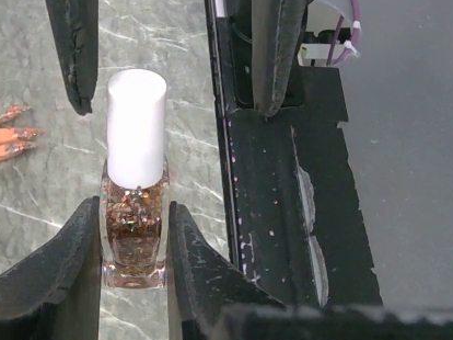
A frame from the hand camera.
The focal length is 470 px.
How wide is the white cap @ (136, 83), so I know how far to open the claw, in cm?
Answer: 1.5 cm.
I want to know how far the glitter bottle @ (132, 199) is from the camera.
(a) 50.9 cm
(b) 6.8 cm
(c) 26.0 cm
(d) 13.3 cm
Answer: (d) 13.3 cm
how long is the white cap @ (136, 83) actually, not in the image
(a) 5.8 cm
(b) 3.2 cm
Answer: (b) 3.2 cm
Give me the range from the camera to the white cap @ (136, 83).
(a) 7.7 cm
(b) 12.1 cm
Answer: (b) 12.1 cm
